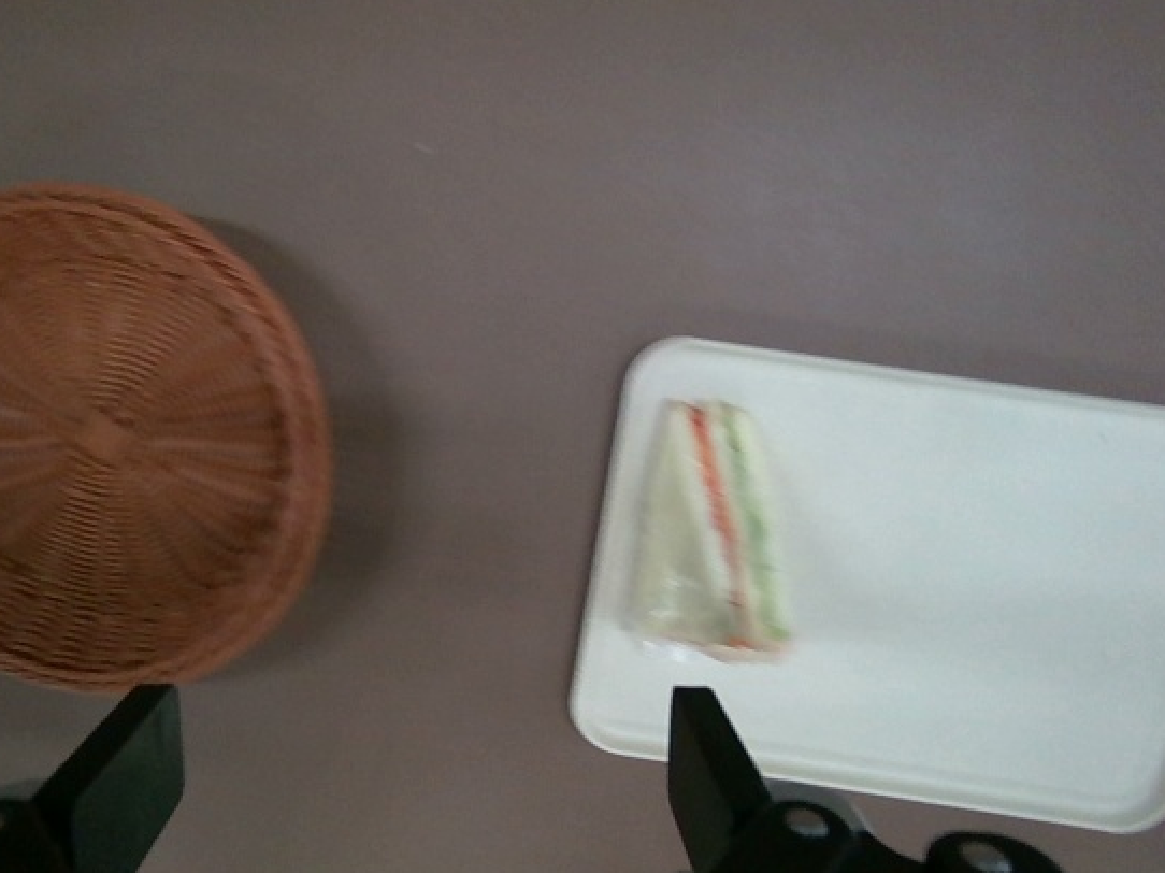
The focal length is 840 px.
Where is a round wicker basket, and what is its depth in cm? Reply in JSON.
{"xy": [80, 441], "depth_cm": 50.8}
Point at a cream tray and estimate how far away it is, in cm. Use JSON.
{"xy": [1004, 609], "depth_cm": 50.2}
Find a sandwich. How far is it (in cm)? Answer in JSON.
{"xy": [723, 527], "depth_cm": 49.7}
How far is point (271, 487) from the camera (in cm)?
50.1
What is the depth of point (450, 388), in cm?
50.1
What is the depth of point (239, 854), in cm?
56.6
